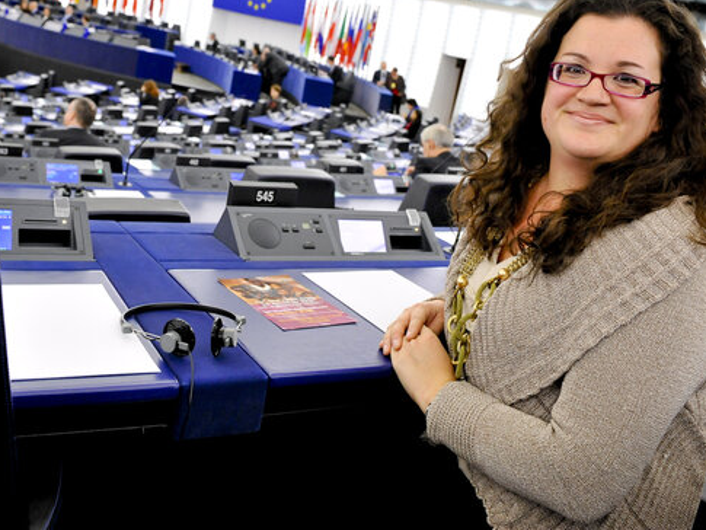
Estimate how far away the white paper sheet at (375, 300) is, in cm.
172.7
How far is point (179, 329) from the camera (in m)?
1.23
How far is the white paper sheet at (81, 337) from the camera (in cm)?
123.3
